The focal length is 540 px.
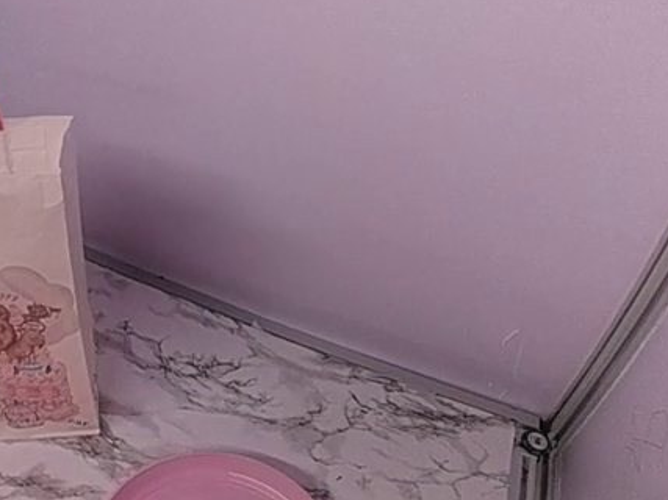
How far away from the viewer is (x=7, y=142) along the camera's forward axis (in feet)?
1.243

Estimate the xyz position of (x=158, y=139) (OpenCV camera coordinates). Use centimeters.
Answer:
(-20.2, -12.9, 59.3)

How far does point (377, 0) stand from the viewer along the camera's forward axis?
0.452m

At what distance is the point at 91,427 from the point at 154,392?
0.270 ft

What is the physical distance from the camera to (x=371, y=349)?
64.9cm

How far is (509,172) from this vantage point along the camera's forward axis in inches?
19.39

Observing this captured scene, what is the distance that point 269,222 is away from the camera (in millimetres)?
602

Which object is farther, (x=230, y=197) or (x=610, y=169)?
(x=230, y=197)

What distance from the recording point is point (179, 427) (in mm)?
494

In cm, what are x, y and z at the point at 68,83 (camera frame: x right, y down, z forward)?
(-32.8, -21.0, 59.3)

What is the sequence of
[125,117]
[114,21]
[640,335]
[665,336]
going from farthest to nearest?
1. [125,117]
2. [114,21]
3. [640,335]
4. [665,336]

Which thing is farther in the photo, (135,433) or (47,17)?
(47,17)

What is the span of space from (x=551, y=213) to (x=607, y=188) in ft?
0.202

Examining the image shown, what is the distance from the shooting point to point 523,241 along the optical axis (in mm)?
520

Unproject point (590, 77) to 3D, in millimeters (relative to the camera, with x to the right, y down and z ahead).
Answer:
(227, -155, 426)

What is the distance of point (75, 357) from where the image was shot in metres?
0.401

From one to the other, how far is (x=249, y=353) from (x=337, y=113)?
0.282 metres

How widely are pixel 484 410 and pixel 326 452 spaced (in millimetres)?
203

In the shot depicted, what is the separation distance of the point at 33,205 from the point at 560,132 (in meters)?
0.436

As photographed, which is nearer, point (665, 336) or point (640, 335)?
point (665, 336)

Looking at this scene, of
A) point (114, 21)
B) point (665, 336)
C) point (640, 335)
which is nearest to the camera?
point (665, 336)

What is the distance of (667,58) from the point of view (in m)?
0.392

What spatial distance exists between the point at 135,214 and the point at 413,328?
37.4 centimetres
